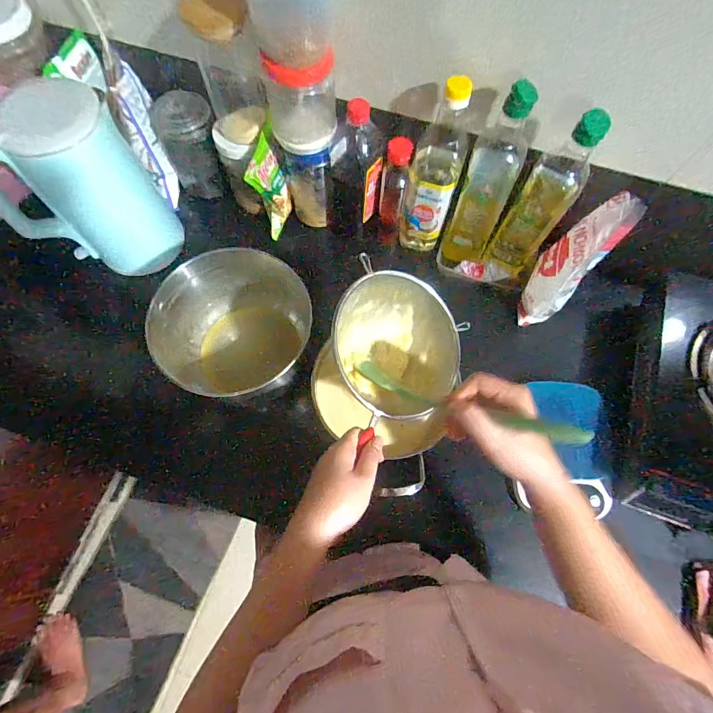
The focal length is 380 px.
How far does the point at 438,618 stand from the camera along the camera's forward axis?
0.265m

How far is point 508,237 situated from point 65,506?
4.706 ft

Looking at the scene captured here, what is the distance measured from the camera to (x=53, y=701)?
3.503ft

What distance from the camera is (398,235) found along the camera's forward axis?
703mm

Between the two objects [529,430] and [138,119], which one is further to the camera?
[138,119]

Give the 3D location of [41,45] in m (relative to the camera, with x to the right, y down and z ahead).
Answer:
(-0.507, -0.501, 0.611)

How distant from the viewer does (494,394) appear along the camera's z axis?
0.354m

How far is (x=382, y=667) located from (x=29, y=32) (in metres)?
0.944

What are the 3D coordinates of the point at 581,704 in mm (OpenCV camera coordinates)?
(124, 192, 209)

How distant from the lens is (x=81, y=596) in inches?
47.03

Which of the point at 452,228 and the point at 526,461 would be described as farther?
the point at 452,228

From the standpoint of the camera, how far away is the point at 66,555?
1.164 meters

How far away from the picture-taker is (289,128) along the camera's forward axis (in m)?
0.554

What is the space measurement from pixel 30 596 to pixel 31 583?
0.044m

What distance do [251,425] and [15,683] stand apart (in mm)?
1145

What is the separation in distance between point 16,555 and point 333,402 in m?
1.138

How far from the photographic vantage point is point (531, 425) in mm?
348

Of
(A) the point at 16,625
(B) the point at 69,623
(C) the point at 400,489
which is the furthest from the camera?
(B) the point at 69,623

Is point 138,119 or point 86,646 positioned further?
point 86,646

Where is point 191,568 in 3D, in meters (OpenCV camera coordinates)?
(-0.522, 0.673, 1.202)

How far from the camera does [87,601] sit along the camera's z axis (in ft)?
3.932

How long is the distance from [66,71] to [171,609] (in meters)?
1.369

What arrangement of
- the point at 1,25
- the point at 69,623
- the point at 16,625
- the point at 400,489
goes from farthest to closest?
the point at 69,623 → the point at 16,625 → the point at 1,25 → the point at 400,489
